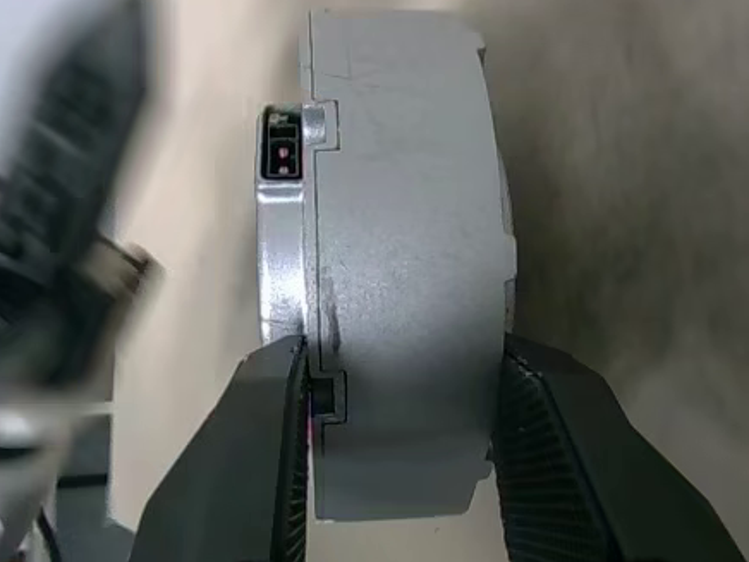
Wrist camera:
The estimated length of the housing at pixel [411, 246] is 8 centimeters.
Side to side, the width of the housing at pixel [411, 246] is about 4 centimeters.
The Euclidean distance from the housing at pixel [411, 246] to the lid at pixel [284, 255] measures 2 centimeters.
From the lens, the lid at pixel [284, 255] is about 10 centimeters away.
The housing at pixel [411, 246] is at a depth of 9 centimeters.
